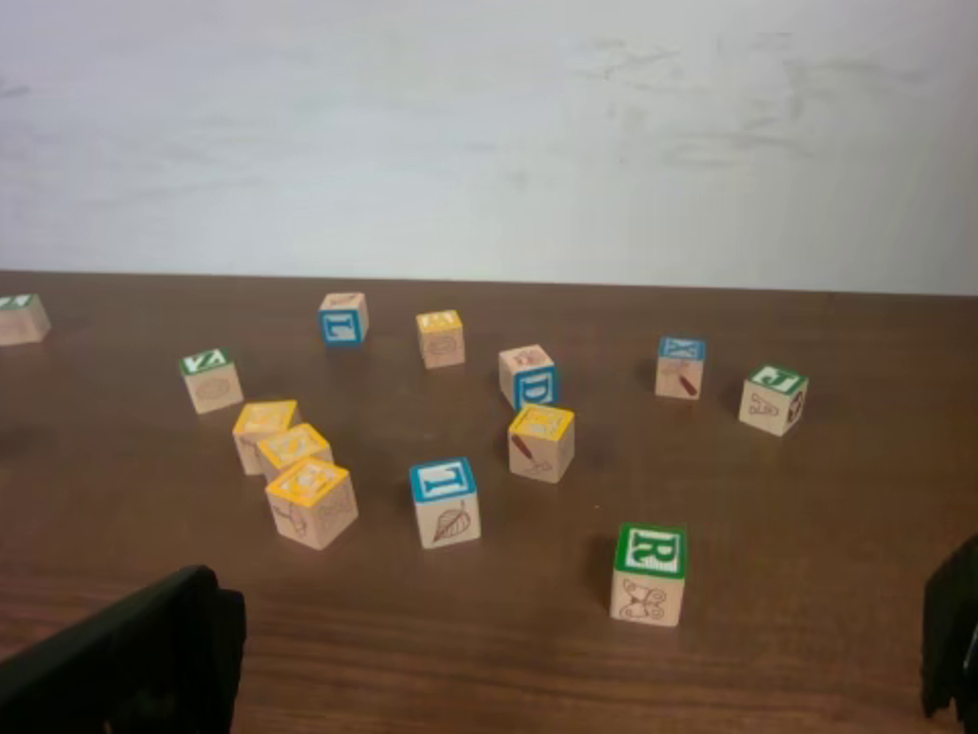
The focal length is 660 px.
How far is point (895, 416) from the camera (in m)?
0.43
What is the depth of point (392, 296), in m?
0.60
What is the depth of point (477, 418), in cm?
43.4
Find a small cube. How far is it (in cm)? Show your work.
Pixel: (773, 398)
Edge pixels: (765, 428), (780, 370)
Size in the image = √((780 − 765)² + (428 − 370)²) = 60 px
Real size ≈ 3.7 cm
Depth = focal length × real size ÷ size in the image = 660 × 3.7 ÷ 60 = 40.7 cm
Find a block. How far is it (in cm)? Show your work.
Pixel: (650, 561)
Edge pixels: (644, 623), (656, 526)
Size in the image = √((656 − 644)² + (623 − 526)²) = 98 px
Real size ≈ 4.2 cm
Depth = focal length × real size ÷ size in the image = 660 × 4.2 ÷ 98 = 28.3 cm
